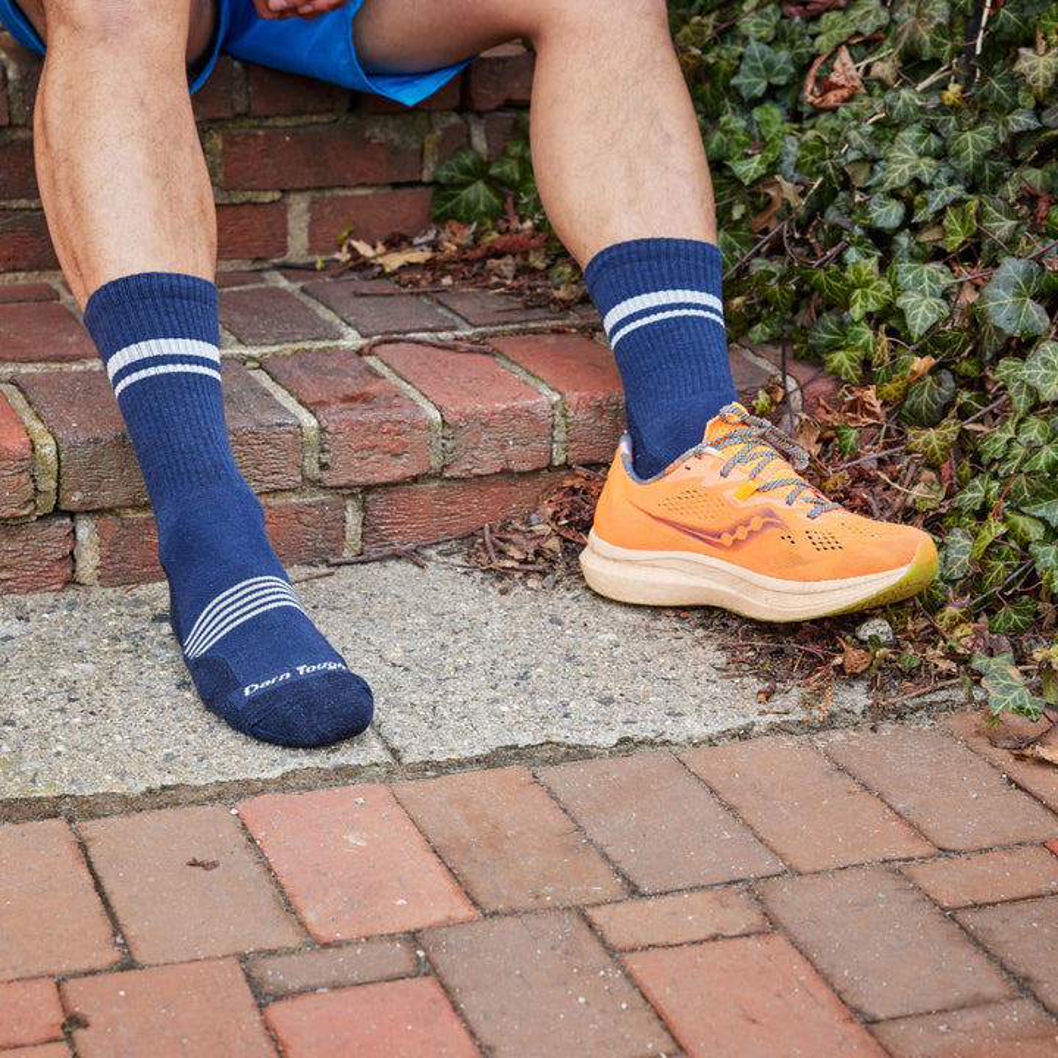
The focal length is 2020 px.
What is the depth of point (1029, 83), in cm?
181.3
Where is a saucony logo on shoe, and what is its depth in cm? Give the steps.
Position in the image: (725, 532)
Edge pixels: (632, 504), (783, 528)
Size in the image = sqrt((783 - 632)^2 + (528 - 504)^2) = 153 px
Physical size ≈ 12.1 cm
Depth = focal length * physical size / size in the image = 2020 * 12.1 / 153 = 159.8 cm
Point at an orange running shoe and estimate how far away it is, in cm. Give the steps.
Position in the image: (745, 534)
Edge pixels: (595, 510), (936, 563)
Size in the image = sqrt((936 - 595)^2 + (563 - 510)^2) = 345 px
Physical size ≈ 27.5 cm
Depth = focal length * physical size / size in the image = 2020 * 27.5 / 345 = 161.0 cm
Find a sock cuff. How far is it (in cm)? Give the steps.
Position in the image: (653, 269)
Edge pixels: (585, 276), (722, 263)
Size in the image = sqrt((722 - 585)^2 + (276 - 263)^2) = 138 px
Physical size ≈ 11.5 cm
Depth = focal length * physical size / size in the image = 2020 * 11.5 / 138 = 168.3 cm
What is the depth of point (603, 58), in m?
1.71
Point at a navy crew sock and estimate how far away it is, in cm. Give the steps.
Position in the image: (218, 523)
Edge pixels: (130, 276), (297, 744)
Size in the image = sqrt((297 - 130)^2 + (744 - 276)^2) = 497 px
Physical size ≈ 37.0 cm
Depth = focal length * physical size / size in the image = 2020 * 37.0 / 497 = 150.4 cm
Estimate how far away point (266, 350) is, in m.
1.81
